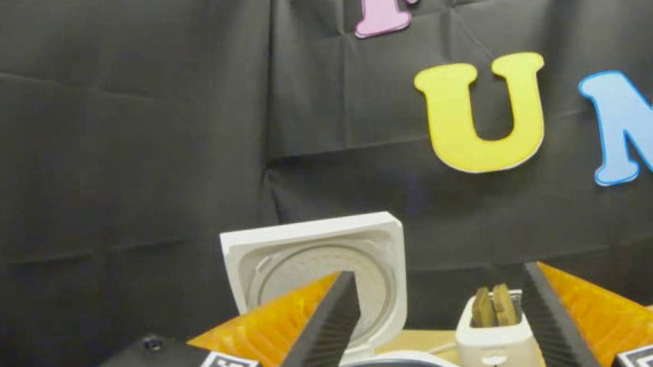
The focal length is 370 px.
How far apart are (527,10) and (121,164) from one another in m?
1.159

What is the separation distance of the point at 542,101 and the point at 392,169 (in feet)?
1.485

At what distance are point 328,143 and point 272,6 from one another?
2.389 feet

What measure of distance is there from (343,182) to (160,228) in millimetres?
550

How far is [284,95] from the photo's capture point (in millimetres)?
1228

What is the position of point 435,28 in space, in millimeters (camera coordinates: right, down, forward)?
(299, -505, 920)

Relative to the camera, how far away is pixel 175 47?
960 millimetres

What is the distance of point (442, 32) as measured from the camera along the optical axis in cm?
90.8

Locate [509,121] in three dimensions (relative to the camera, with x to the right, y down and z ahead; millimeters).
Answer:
(452, -165, 809)

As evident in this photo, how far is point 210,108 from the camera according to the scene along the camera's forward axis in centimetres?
108.2

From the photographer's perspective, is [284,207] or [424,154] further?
[284,207]

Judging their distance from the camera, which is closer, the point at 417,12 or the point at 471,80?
the point at 471,80

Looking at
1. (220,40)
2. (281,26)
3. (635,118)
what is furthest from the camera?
(281,26)

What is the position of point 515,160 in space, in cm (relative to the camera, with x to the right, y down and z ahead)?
(45.3, -5.1, 79.8)

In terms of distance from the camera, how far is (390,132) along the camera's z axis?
0.995 m

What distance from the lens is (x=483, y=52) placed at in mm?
840

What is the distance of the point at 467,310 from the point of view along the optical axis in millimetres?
652

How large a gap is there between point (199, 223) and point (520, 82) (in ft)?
3.196

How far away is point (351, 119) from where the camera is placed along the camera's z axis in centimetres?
106.9

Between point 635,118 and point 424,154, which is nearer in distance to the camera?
point 635,118

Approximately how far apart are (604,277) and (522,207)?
0.305 metres

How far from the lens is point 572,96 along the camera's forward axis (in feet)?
2.333

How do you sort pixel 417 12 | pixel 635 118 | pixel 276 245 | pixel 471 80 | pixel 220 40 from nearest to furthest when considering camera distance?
pixel 276 245
pixel 635 118
pixel 471 80
pixel 417 12
pixel 220 40
